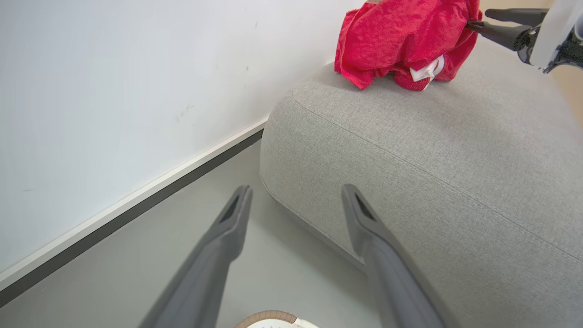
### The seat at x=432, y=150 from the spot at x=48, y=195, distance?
62.4 cm

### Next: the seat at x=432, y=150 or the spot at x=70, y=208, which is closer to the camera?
the seat at x=432, y=150

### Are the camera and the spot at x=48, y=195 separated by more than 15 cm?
yes

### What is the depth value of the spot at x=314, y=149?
36.3 cm

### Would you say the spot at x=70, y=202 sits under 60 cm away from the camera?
yes

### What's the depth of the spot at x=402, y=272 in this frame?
6.4 cm

